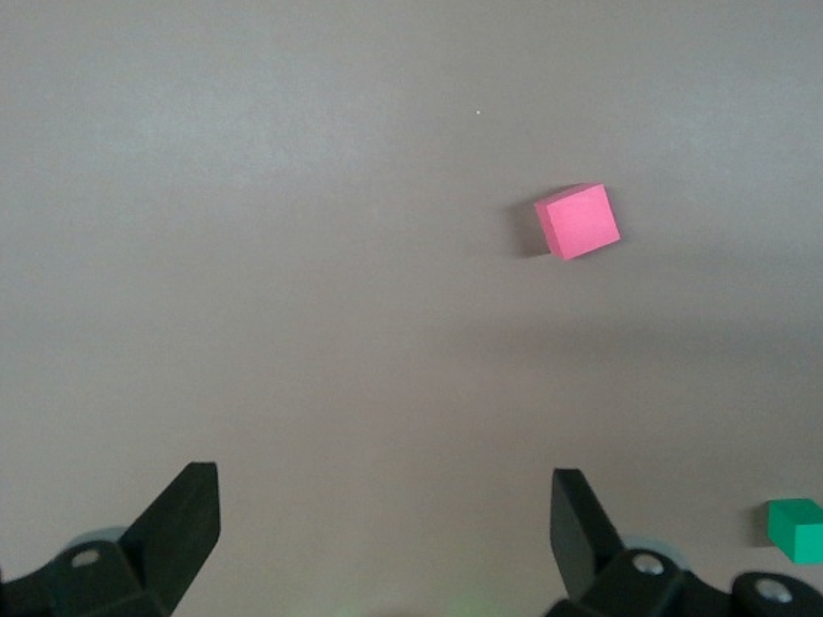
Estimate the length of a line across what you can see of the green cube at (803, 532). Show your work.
Real size ~ 7.1 cm
Edges: (803, 499), (803, 563)
Size in pixels = 563 - 499 = 64 px
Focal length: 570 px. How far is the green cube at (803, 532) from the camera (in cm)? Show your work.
Depth = focal length * real size / size in pixels = 570 * 7.1 / 64 = 63.2 cm
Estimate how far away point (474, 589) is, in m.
0.702
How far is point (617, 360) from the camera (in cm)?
64.6
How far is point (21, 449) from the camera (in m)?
0.671
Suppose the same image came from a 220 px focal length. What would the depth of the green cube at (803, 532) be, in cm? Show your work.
Depth = focal length * real size / size in pixels = 220 * 7.1 / 64 = 24.4 cm
